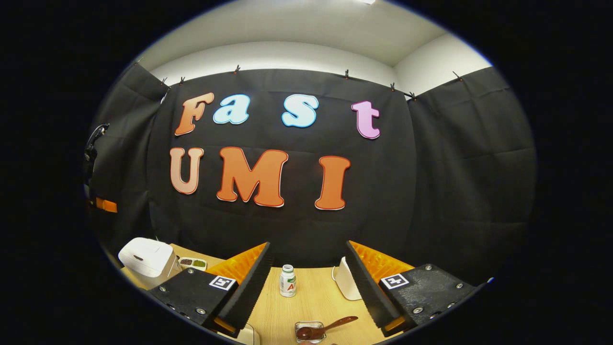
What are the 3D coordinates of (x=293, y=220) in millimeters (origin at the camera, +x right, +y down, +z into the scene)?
(-67, 249, 728)

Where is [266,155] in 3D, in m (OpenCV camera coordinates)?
(-0.198, -0.112, 0.721)

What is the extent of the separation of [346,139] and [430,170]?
0.559m

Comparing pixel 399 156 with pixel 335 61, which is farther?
pixel 335 61

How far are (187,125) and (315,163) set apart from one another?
0.796 m

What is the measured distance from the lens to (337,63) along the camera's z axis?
1.159 m

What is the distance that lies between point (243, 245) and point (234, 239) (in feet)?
0.185

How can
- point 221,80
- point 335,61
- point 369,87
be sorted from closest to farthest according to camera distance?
point 221,80 < point 369,87 < point 335,61

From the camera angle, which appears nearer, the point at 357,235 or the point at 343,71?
the point at 357,235

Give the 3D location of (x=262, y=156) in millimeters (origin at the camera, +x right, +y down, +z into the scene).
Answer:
(-216, -105, 718)

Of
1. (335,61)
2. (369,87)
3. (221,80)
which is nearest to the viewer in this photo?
(221,80)

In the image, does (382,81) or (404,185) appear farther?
(382,81)

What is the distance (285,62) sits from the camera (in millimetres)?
1052

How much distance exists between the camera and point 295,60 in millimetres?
1074

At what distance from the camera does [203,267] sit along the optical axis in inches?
18.97

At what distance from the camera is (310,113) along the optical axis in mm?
769

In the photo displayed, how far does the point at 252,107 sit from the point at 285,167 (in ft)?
1.404

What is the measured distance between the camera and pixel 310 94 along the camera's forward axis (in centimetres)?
78.2

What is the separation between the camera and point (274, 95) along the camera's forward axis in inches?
29.43

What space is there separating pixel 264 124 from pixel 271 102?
0.158 metres

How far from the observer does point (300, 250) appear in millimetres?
723

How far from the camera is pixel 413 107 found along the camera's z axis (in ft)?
2.833

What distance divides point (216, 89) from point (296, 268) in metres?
1.250
